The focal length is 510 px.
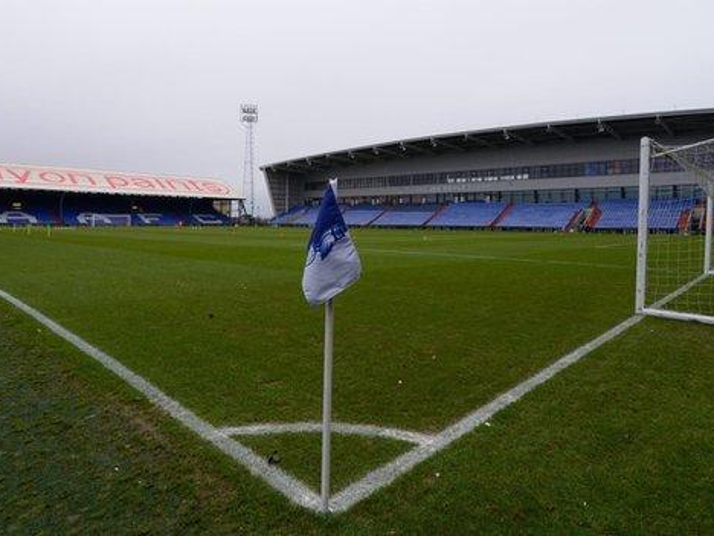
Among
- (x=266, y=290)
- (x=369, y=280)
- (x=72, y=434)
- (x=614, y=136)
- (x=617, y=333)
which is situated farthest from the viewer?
(x=614, y=136)

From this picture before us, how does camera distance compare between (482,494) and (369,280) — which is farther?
(369,280)

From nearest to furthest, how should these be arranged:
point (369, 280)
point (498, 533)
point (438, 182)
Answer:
point (498, 533) → point (369, 280) → point (438, 182)

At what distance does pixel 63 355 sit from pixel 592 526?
5.28 m

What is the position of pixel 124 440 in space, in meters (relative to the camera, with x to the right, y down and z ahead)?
(-1.65, 1.22, 3.49)

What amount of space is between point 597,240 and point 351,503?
1426 inches

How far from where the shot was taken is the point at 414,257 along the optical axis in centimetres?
1938

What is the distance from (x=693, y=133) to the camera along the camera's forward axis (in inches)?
2114

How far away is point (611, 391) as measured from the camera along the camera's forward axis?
187 inches

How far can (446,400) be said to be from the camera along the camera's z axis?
441 cm

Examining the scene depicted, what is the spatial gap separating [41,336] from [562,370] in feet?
20.2

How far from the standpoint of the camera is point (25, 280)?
37.6 feet

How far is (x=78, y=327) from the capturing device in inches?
266

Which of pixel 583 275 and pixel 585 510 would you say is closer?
pixel 585 510

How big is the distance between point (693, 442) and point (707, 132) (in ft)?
198

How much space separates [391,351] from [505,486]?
2947 mm

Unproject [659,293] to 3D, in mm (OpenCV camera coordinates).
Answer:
(6186, 535, 10930)

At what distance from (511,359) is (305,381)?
232 centimetres

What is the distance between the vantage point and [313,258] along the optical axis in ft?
9.00

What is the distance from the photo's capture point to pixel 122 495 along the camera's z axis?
111 inches

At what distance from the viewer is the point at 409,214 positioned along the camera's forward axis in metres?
71.8

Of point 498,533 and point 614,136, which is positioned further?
point 614,136

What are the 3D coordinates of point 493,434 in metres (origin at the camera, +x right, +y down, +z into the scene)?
(0.97, 1.20, 3.75)
